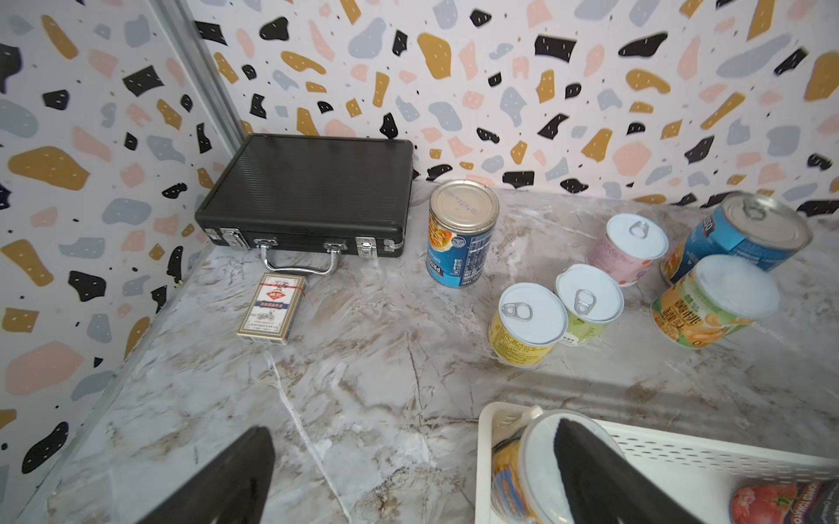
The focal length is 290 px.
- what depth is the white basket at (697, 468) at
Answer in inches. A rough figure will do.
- Approximately 12 inches
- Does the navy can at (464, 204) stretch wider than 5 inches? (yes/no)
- No
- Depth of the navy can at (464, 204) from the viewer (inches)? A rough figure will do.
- Approximately 14 inches
